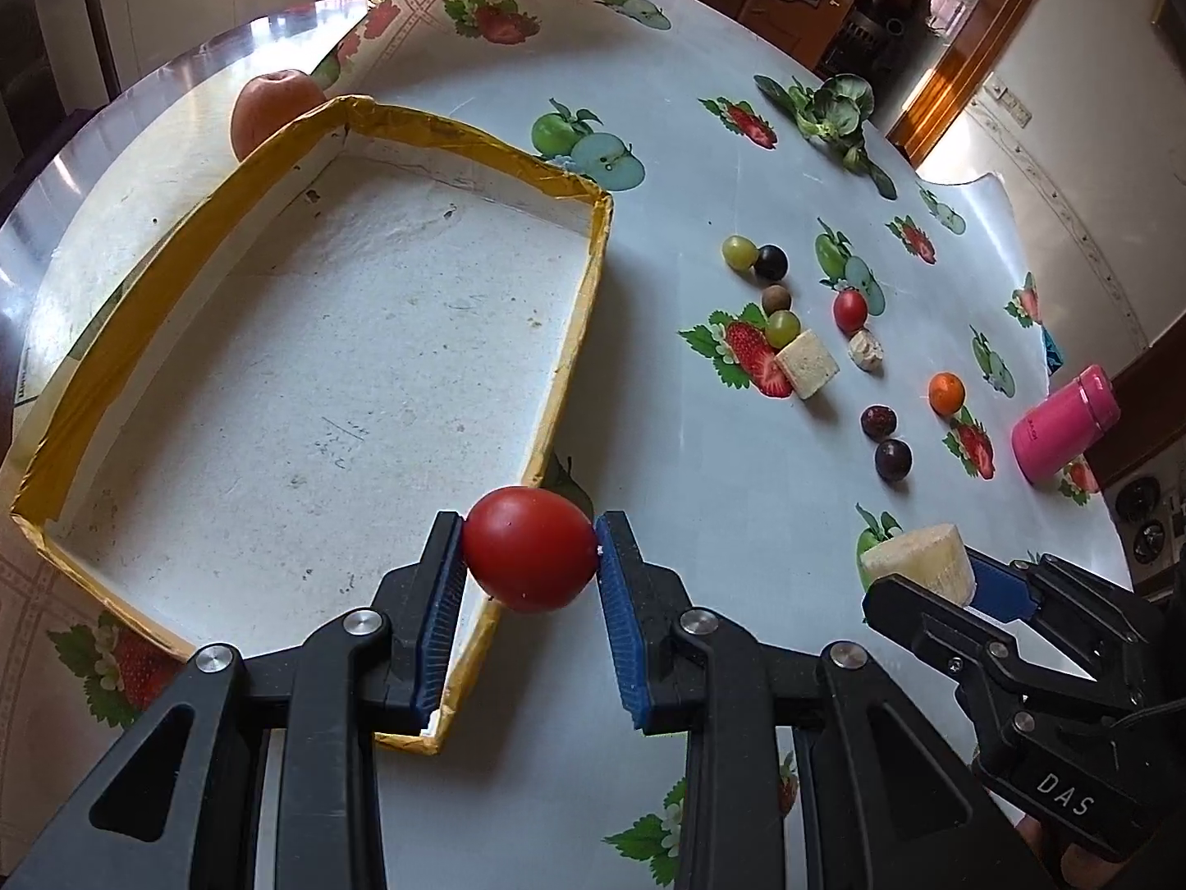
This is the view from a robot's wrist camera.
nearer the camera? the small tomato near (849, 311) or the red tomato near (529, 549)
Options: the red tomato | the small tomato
the red tomato
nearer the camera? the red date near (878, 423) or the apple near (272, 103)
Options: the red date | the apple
the apple
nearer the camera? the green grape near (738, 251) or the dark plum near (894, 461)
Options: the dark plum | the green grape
the dark plum
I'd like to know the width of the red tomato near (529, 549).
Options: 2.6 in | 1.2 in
1.2 in
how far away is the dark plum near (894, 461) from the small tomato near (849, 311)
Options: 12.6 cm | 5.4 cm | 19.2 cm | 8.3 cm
12.6 cm
